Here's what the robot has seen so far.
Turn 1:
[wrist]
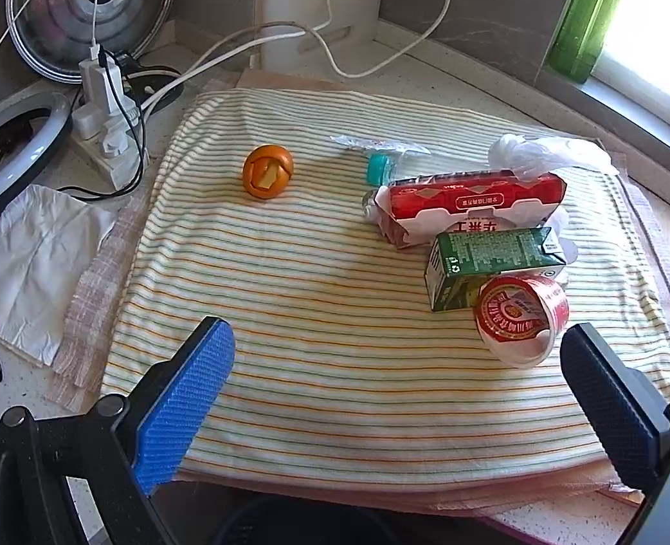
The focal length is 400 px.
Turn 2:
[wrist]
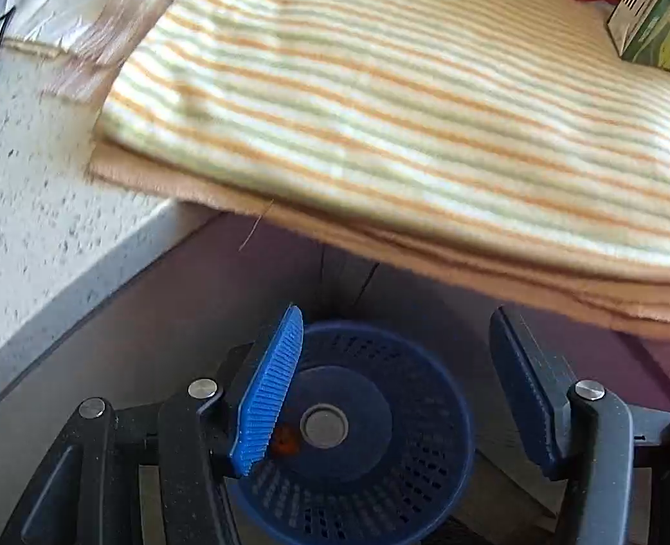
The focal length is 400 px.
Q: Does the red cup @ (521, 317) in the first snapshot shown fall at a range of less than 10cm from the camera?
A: no
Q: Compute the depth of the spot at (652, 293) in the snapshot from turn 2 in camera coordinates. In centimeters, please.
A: About 16.7cm from the camera.
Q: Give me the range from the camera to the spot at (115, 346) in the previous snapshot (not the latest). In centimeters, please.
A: It's roughly 28.1cm from the lens.
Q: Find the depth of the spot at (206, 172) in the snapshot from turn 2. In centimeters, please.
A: It's roughly 17.0cm from the lens.
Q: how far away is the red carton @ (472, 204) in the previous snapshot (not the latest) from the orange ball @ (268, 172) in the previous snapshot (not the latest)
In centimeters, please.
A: About 20.2cm, straight-line.
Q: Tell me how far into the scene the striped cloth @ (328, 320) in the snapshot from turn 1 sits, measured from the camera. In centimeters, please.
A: Around 32.6cm.
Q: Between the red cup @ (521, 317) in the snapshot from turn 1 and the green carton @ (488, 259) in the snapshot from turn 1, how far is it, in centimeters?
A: Around 5.4cm.
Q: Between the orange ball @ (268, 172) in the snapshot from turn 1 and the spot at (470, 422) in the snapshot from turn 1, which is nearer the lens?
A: The spot at (470, 422) in the snapshot from turn 1 is in front.
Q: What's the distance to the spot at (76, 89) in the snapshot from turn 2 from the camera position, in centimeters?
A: About 18.3cm.
